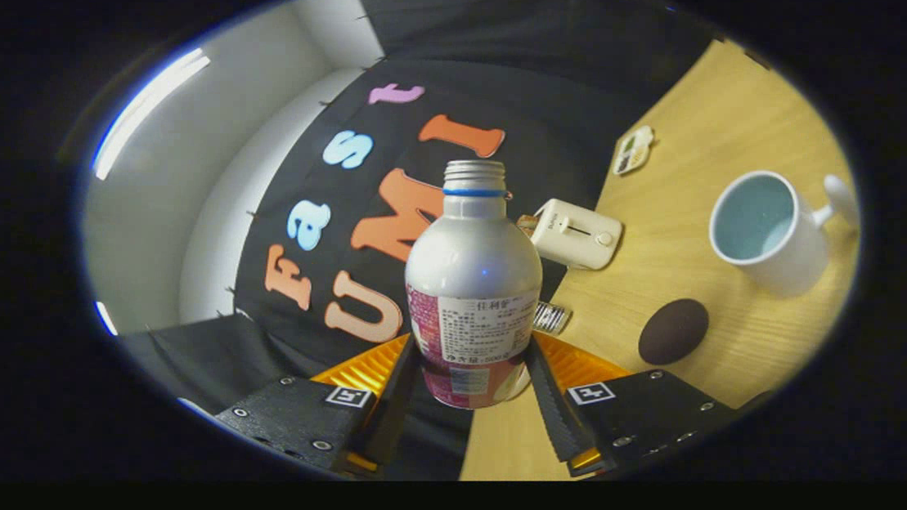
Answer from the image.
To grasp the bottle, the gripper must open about 5.6 cm.
